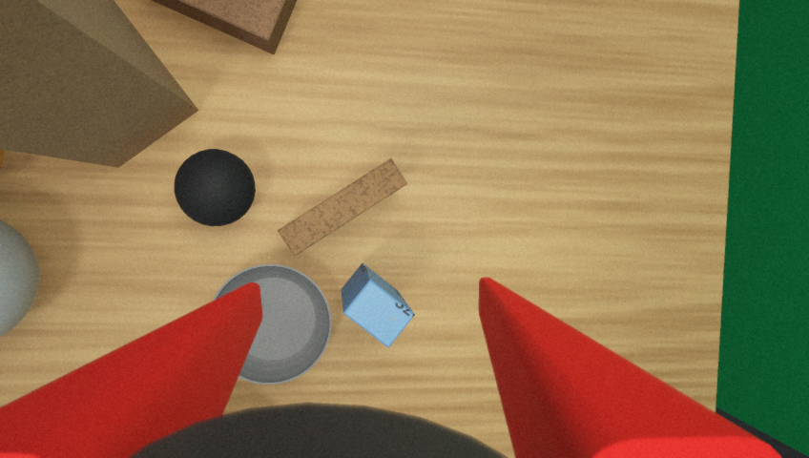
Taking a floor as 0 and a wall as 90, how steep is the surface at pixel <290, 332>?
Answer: 0 deg
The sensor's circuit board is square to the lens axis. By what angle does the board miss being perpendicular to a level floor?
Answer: 82 deg
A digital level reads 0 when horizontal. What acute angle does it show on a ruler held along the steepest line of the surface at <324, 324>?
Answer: 62 deg
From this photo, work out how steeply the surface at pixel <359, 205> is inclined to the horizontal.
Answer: 1 deg
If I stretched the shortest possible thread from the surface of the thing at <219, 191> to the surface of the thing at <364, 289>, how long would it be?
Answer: 6.6 cm
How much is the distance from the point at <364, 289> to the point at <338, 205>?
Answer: 5.0 cm
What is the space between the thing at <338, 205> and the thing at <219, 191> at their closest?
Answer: 1.9 cm
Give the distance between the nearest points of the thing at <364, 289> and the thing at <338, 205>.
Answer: 2.5 cm
